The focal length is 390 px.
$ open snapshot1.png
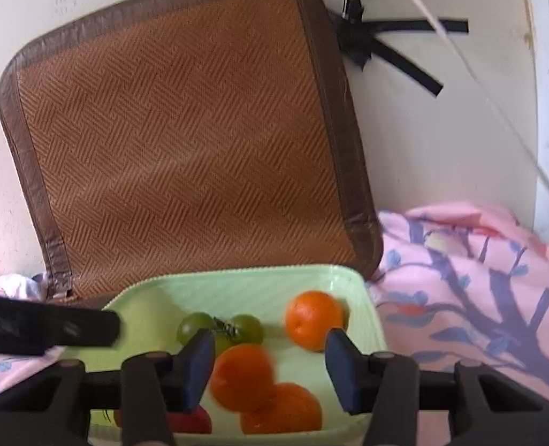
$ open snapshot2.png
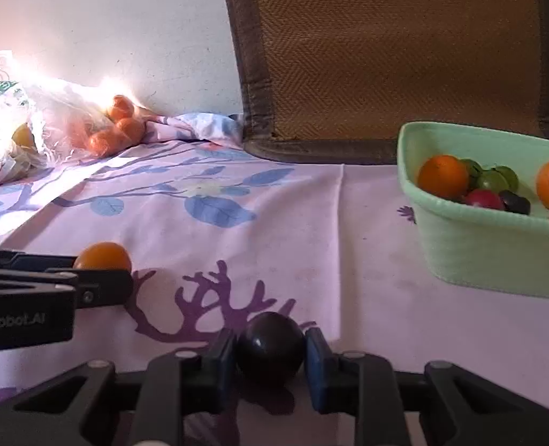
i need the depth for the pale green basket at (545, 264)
roughly 16.6 centimeters
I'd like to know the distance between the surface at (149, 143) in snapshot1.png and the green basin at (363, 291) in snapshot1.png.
roughly 27.2 centimeters
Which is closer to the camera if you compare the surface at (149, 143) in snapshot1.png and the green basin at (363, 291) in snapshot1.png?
the green basin at (363, 291) in snapshot1.png
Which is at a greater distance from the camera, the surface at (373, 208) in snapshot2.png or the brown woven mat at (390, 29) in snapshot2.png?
the brown woven mat at (390, 29) in snapshot2.png
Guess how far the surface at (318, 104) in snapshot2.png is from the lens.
roughly 44.1 centimeters
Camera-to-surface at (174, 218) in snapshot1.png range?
roughly 41.4 centimeters
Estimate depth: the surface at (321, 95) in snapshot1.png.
roughly 38.4 centimeters
